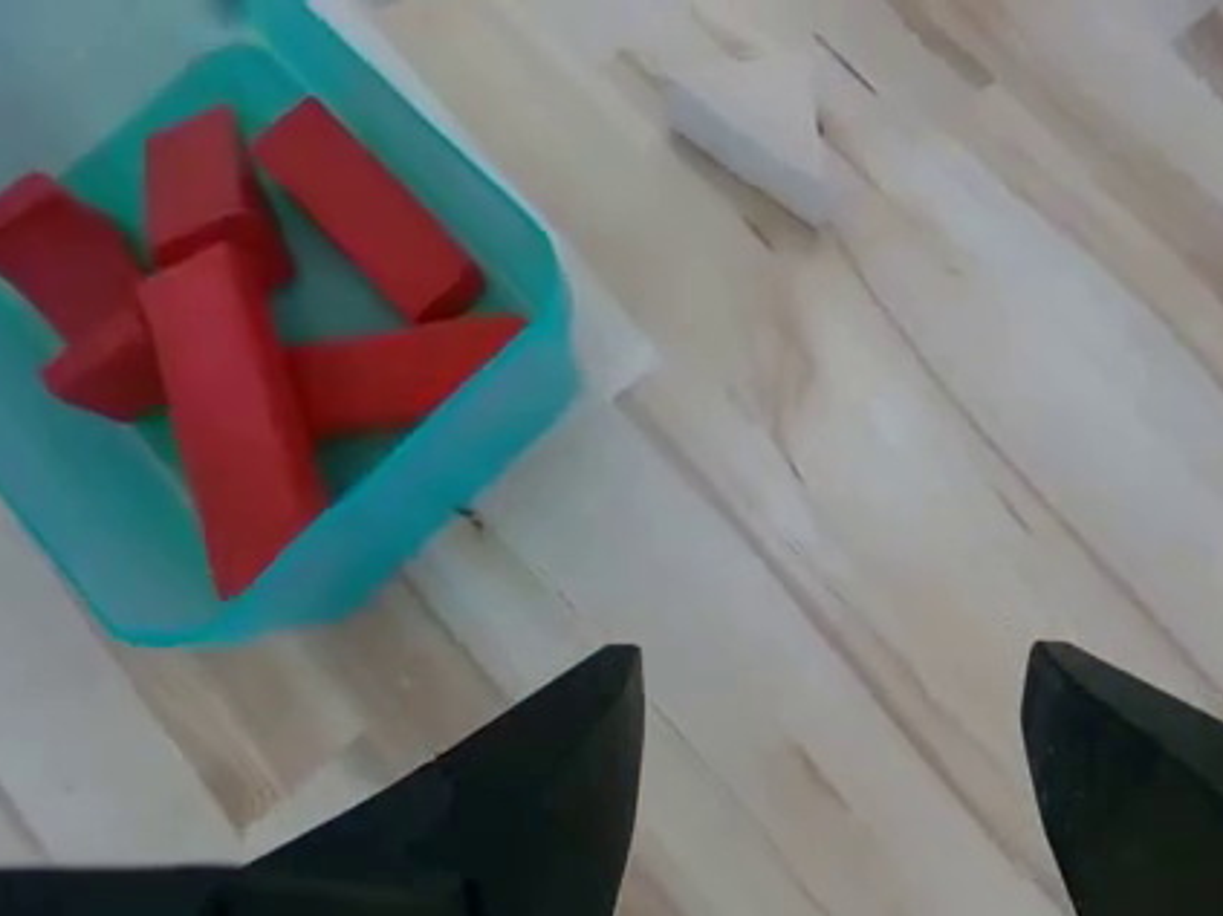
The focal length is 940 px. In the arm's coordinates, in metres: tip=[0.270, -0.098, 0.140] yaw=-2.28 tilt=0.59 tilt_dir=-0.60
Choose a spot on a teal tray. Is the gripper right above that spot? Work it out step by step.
Teal tray: at (85, 478)
Going straight down, the gripper lands at: (832, 717)
Gap right in the picture ≈ -0.193 m
Gap up in the picture ≈ 0.058 m
Picture right, in the arm's axes = (cos(yaw), sin(yaw)) = (cos(-2.28), sin(-2.28)) = (-0.651, -0.759)
Picture up, in the arm's axes = (-sin(yaw), cos(yaw)) = (0.759, -0.651)
Move = gap right × picture right + gap up × picture up = -0.193 × (-0.651, -0.759) + 0.058 × (0.759, -0.651) = (0.170, 0.109) m
New position = tip + move = (0.270, -0.098) + (0.170, 0.109) = (0.440, 0.011) m
Distance to move = √(0.170² + 0.109²) = 0.202 m
Lined up (within 0.02 m)? 0.202 ≥ 0.02, so no
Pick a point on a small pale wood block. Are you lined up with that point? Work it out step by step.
Small pale wood block: at (741, 99)
Going straight down, the gripper lands at: (832, 717)
Gap right in the picture ≈ -0.026 m
Gap up in the picture ≈ 0.185 m
Picture right, in the arm's axes = (cos(yaw), sin(yaw)) = (cos(-2.28), sin(-2.28)) = (-0.651, -0.759)
Picture up, in the arm's axes = (-sin(yaw), cos(yaw)) = (0.759, -0.651)
Move = gap right × picture right + gap up × picture up = -0.026 × (-0.651, -0.759) + 0.185 × (0.759, -0.651) = (0.157, -0.101) m
New position = tip + move = (0.270, -0.098) + (0.157, -0.101) = (0.427, -0.199) m
Distance to move = √(0.157² + (-0.101)²) = 0.187 m
Lined up (within 0.02 m)? 0.187 ≥ 0.02, so no
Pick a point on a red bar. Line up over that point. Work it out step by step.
Red bar: at (385, 232)
Going straight down, the gripper lands at: (832, 717)
Gap right in the picture ≈ -0.125 m
Gap up in the picture ≈ 0.133 m
Picture right, in the arm's axes = (cos(yaw), sin(yaw)) = (cos(-2.28), sin(-2.28)) = (-0.651, -0.759)
Picture up, in the arm's axes = (-sin(yaw), cos(yaw)) = (0.759, -0.651)
Move = gap right × picture right + gap up × picture up = -0.125 × (-0.651, -0.759) + 0.133 × (0.759, -0.651) = (0.182, 0.008) m
New position = tip + move = (0.270, -0.098) + (0.182, 0.008) = (0.452, -0.090) m
Distance to move = √(0.182² + 0.008²) = 0.182 m
Lined up before the move (within 0.02 m)? 0.182 ≥ 0.02, so no
